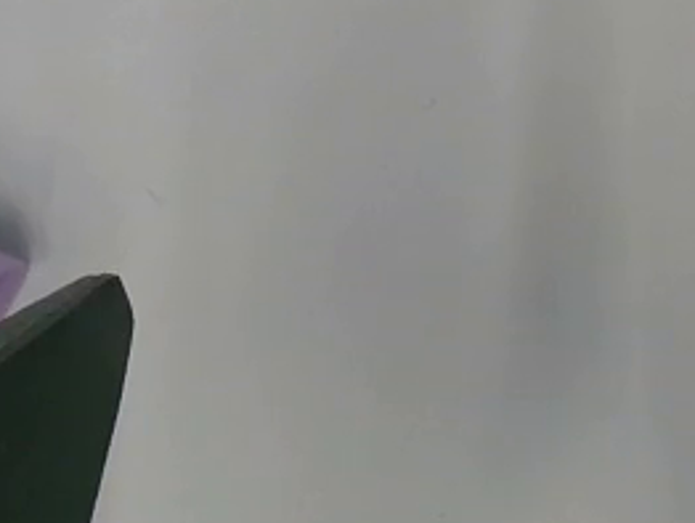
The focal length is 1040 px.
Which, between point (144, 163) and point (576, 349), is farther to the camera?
point (144, 163)

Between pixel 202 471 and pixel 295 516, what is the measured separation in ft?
0.14

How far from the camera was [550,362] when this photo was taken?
14.72 inches

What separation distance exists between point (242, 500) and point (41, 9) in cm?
22.9

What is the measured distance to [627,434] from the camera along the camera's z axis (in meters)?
0.36

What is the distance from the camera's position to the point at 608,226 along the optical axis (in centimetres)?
37.1

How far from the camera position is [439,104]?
1.295 feet

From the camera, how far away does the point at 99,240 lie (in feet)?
1.44

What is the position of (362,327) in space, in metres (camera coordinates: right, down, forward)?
(0.007, 0.024, 0.398)

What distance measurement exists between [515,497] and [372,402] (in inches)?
2.48

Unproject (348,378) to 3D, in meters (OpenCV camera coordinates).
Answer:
(0.002, 0.042, 0.398)

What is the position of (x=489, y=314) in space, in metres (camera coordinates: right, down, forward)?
(0.053, 0.018, 0.383)

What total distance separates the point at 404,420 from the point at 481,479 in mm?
35

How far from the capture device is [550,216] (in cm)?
37.8

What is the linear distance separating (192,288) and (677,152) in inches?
7.72

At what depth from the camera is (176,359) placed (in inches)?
16.65

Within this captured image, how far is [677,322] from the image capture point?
1.183 feet

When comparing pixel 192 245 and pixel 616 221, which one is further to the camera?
pixel 192 245

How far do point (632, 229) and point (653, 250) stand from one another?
1.1 cm

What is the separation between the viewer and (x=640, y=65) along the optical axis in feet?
1.22
